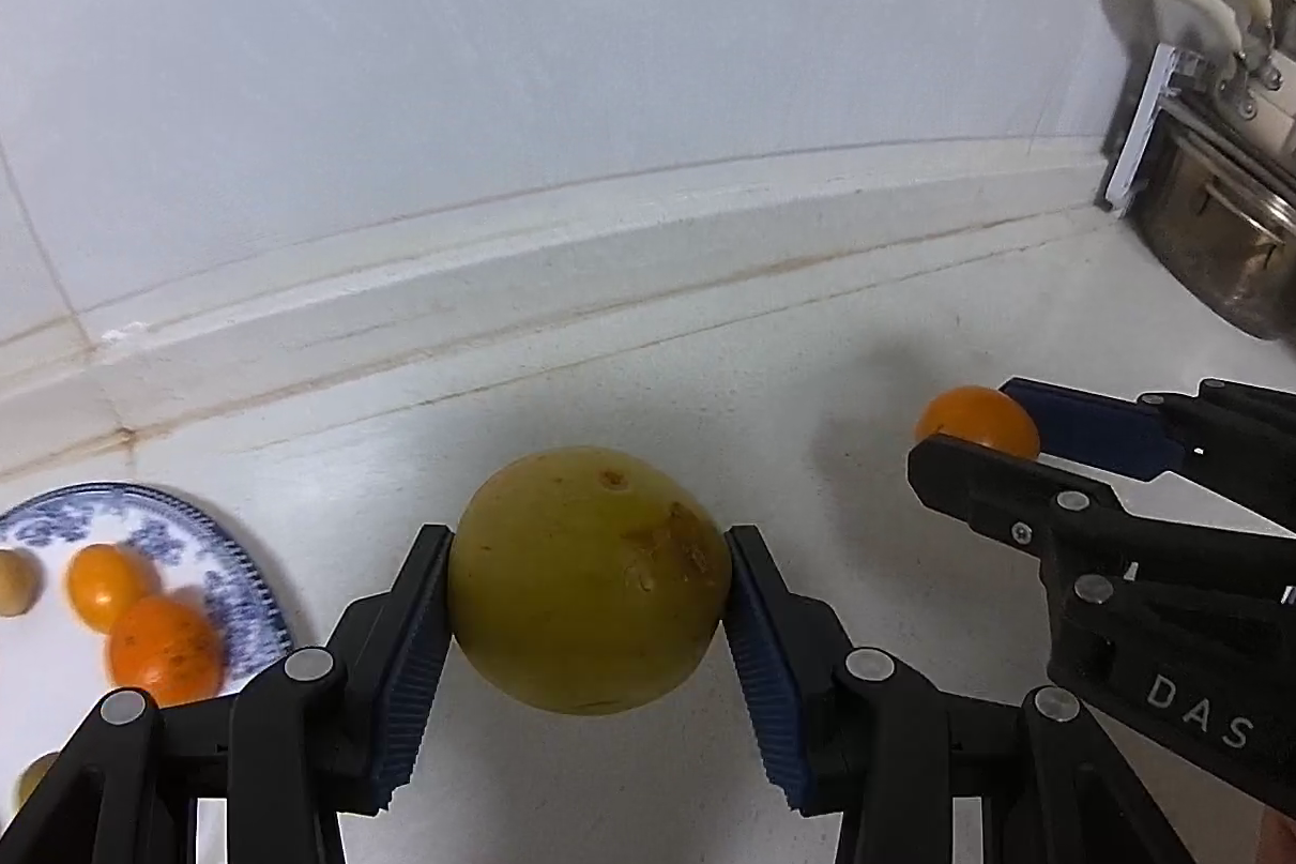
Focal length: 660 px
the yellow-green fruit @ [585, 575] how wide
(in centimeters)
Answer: approx. 4.2 centimeters
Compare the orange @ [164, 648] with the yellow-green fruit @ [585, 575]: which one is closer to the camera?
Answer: the yellow-green fruit
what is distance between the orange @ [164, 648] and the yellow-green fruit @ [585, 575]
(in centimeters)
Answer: approx. 14.9 centimeters
